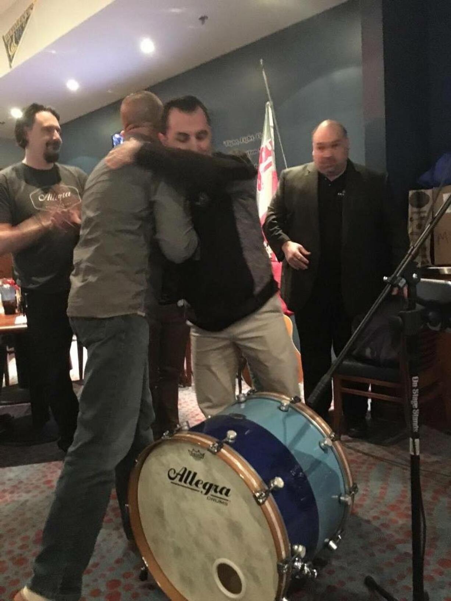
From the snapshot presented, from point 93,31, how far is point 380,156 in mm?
2121

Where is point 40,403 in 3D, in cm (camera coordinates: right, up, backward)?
(-103, -57, -288)

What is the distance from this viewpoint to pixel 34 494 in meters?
2.17

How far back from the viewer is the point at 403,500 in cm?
199

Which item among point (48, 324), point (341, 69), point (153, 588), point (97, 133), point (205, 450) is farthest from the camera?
point (97, 133)

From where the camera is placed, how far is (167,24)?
3422 mm

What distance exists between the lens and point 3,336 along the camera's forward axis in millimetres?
3129

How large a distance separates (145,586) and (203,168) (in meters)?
1.21

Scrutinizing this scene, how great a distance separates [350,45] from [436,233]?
4.47ft

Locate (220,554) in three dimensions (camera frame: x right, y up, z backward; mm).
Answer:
(-11, -617, -1255)

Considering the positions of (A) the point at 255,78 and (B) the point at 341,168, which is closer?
(B) the point at 341,168

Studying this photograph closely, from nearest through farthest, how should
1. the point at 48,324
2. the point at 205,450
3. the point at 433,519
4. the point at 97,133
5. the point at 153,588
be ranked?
the point at 205,450 → the point at 153,588 → the point at 433,519 → the point at 48,324 → the point at 97,133

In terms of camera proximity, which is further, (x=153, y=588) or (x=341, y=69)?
(x=341, y=69)

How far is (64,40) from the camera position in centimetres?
362

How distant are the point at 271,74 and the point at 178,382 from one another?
239cm

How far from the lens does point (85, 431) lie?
51.8 inches

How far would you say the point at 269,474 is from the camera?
47.6 inches

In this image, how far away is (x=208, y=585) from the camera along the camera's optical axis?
4.24 feet

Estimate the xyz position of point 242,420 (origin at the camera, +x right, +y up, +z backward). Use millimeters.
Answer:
(43, -311, -1338)

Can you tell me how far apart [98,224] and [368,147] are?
195 cm

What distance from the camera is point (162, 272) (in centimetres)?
155

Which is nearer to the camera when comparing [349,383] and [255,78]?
[349,383]

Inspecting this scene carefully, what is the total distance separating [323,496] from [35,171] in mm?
1857
